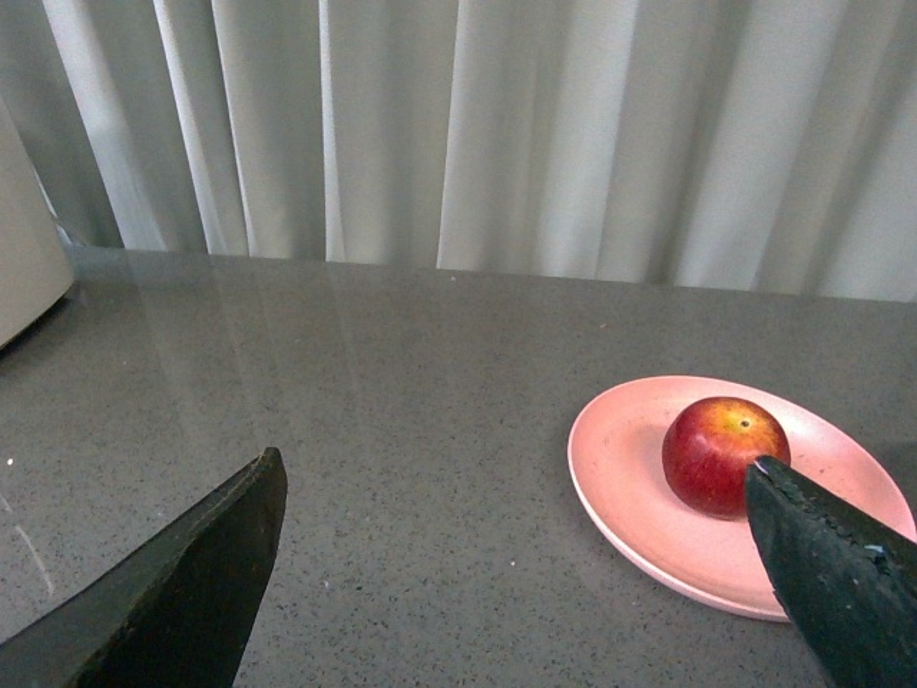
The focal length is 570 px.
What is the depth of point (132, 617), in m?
0.063
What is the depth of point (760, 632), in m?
0.326
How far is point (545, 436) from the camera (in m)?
0.474
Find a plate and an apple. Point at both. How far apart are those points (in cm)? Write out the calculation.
Plate: at (619, 502), depth ≈ 40.6 cm
Apple: at (721, 433), depth ≈ 36.5 cm
Difference in the image plane ≈ 7.7 cm
Depth difference = 40.6 - 36.5 = 4.1 cm
Total distance = √(difference in the image plane² + depth difference²) = √(7.7² + 4.1²) = 8.7 cm
